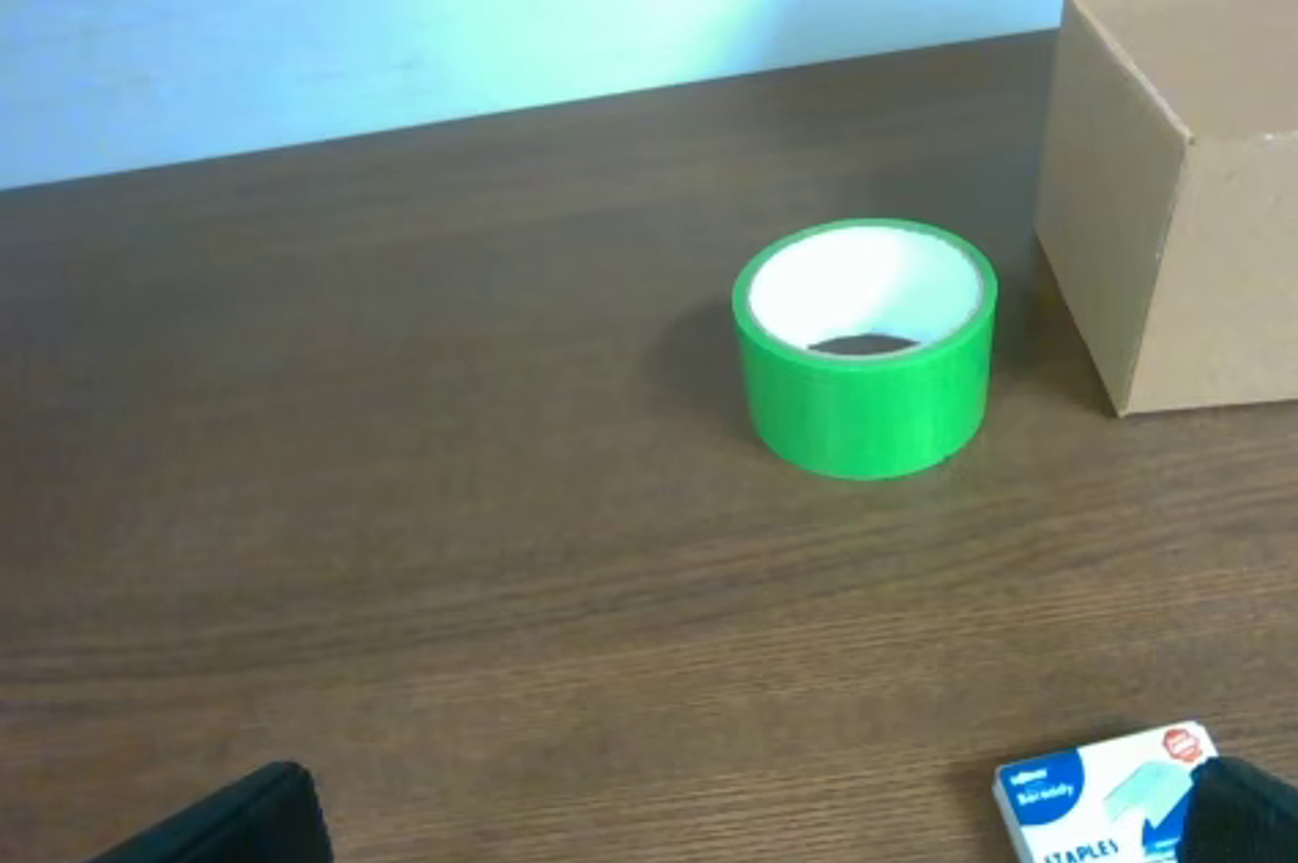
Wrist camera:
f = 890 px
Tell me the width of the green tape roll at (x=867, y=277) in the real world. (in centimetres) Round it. 8
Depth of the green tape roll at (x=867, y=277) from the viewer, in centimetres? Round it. 34
